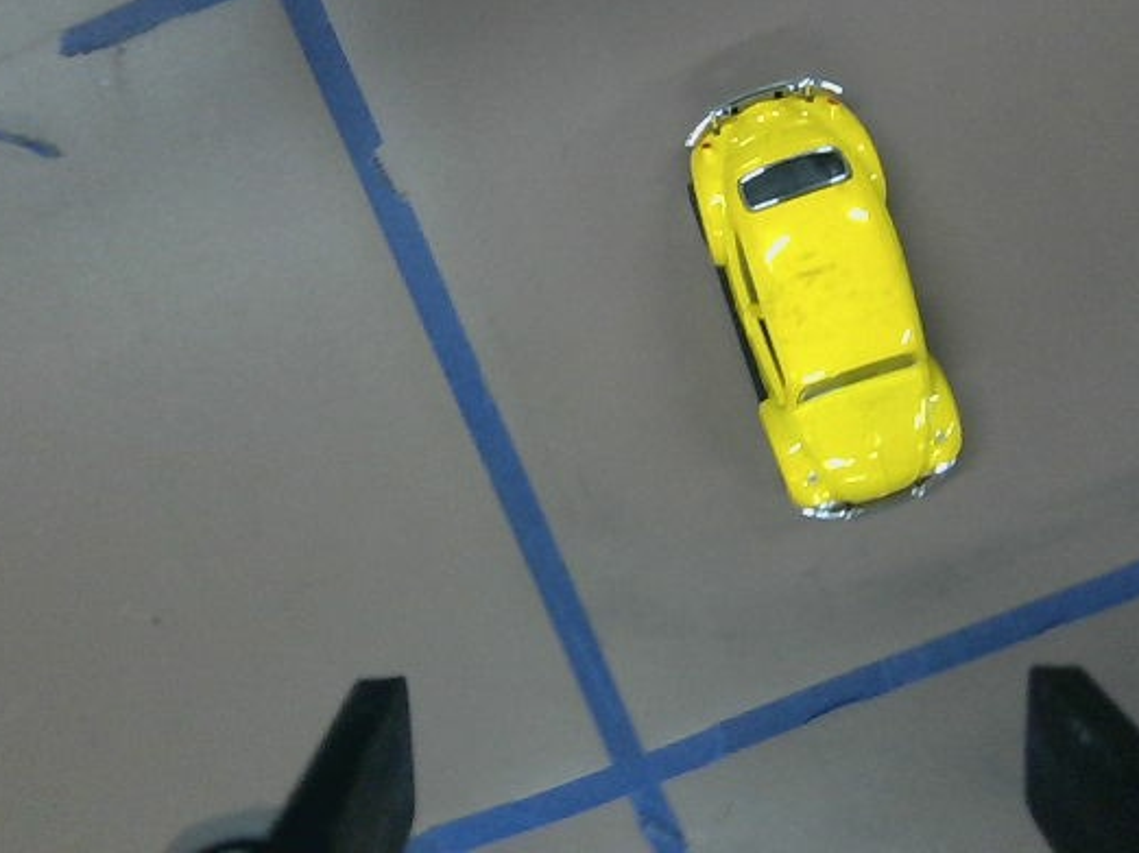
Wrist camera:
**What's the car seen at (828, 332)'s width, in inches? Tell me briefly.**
The car seen at (828, 332) has a width of 1.7 inches.

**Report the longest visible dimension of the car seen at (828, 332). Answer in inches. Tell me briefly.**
Judging from the image, the car seen at (828, 332) is about 4.3 inches long.

